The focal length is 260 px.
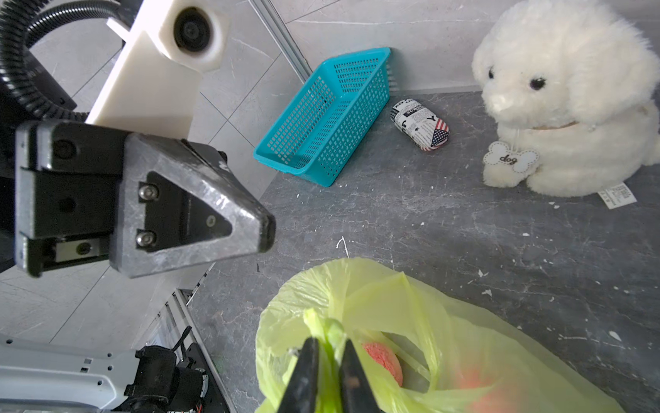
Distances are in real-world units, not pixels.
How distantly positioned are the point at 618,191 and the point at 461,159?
0.635 feet

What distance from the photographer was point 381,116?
0.641m

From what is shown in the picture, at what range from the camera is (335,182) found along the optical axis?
60.7cm

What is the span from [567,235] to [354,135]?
40.6 cm

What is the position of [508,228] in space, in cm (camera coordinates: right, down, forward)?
(24.7, 2.8, 36.0)

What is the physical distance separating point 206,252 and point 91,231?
0.058 metres

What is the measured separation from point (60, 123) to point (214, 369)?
21.04 inches

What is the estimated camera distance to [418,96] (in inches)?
23.85

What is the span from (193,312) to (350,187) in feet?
1.568

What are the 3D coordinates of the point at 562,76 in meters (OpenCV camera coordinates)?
(0.204, -0.106, 0.225)

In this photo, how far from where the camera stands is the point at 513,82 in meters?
0.257

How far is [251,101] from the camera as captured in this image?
0.758 metres

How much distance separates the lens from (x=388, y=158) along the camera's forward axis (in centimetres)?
55.5

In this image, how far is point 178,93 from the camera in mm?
141

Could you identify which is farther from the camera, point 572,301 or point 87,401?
point 87,401

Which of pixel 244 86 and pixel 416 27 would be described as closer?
pixel 416 27

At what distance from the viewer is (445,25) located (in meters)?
0.483

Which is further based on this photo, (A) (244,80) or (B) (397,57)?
(A) (244,80)

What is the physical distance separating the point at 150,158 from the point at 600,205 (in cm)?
46.0

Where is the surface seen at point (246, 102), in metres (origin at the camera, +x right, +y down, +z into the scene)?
(-0.244, -0.282, 0.751)

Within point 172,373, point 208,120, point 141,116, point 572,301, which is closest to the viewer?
point 141,116

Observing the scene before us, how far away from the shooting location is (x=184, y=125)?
15.0 cm

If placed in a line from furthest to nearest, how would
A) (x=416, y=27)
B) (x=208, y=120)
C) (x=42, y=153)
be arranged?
1. (x=208, y=120)
2. (x=416, y=27)
3. (x=42, y=153)
